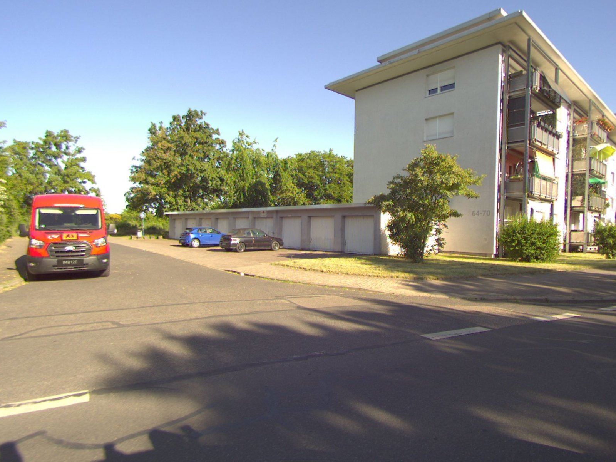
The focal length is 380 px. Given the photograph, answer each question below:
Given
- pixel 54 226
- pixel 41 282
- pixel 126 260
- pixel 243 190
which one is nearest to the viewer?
pixel 41 282

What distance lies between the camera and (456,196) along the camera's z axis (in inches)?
916

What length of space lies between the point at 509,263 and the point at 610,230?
540 inches

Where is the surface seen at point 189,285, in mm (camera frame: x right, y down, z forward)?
(-2801, 1253, 8933)

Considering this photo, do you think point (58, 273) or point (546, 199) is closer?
point (58, 273)

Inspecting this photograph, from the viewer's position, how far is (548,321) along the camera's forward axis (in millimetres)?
6725

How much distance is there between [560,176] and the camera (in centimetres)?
3108

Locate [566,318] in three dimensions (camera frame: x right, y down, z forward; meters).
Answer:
(4.74, 1.55, 7.02)

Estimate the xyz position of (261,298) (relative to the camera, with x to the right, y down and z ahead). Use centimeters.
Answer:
(-96, 135, 781)

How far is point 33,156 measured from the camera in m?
36.5

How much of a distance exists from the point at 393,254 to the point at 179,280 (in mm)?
11188

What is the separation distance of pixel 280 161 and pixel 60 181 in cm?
2322

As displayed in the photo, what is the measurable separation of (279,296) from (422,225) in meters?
8.73

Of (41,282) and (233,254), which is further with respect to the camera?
(233,254)

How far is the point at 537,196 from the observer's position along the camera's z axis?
74.6 feet

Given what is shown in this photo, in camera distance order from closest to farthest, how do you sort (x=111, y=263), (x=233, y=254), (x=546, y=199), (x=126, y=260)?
(x=111, y=263), (x=126, y=260), (x=233, y=254), (x=546, y=199)

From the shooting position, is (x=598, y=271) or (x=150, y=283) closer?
(x=150, y=283)

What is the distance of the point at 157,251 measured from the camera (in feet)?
68.3

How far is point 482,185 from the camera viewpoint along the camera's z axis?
22199 mm

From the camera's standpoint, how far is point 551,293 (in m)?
9.92

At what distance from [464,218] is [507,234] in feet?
16.5

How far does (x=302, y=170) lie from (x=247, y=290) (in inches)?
2029

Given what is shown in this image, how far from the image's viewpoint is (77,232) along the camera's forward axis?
1020cm
